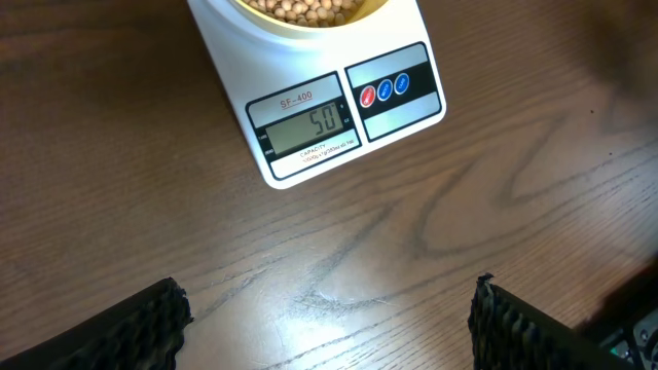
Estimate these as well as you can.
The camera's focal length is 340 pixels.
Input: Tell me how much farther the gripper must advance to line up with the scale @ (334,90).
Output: 0.164 m
